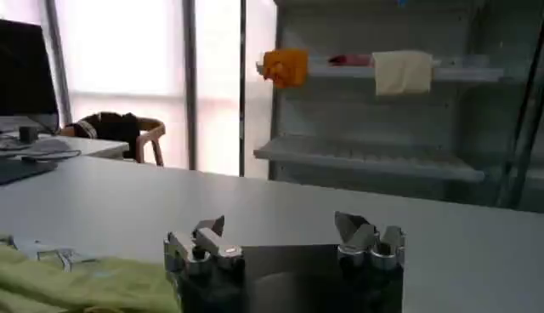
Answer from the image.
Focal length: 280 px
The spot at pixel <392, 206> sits 56 cm from the camera.
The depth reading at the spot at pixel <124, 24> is 203 cm.
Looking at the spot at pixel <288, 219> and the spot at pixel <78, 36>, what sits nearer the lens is the spot at pixel <288, 219>.
